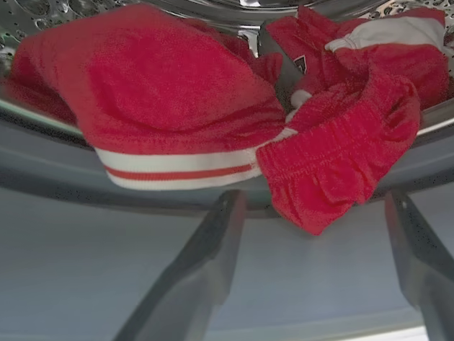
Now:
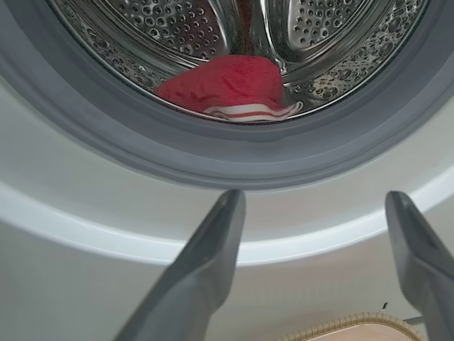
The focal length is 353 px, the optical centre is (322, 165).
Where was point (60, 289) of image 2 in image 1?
out of view
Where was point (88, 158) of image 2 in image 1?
out of view
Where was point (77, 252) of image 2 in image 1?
out of view
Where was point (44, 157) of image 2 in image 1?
out of view
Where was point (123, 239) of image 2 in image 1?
out of view
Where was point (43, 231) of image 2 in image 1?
out of view
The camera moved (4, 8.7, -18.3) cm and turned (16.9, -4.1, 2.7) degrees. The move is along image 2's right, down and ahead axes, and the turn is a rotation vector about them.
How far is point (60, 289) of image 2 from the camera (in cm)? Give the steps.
Match in image 1: out of view, so can't triangulate
Estimated depth ≈ 30.5 cm
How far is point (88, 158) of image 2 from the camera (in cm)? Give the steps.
Match in image 1: out of view, so can't triangulate
Estimated depth ≈ 23.6 cm
